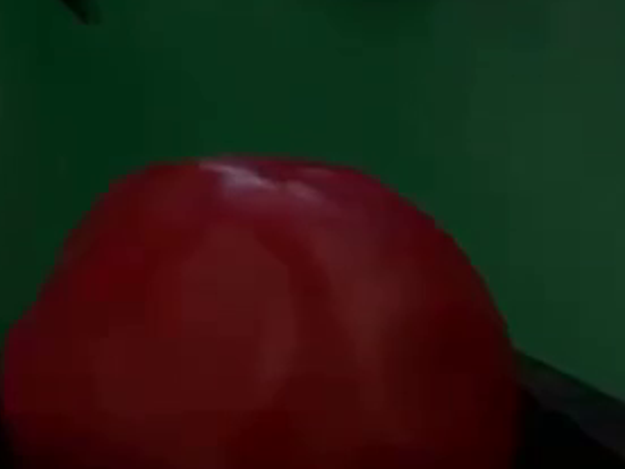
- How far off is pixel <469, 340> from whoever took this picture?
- Depth: 8.2 cm.
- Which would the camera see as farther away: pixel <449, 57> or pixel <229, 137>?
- Pixel <449, 57>.
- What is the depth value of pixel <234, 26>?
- I'd estimate 42.5 cm.
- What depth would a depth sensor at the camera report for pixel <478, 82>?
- Roughly 42.9 cm from the viewpoint.
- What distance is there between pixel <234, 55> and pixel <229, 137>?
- Estimated: 6.0 cm.
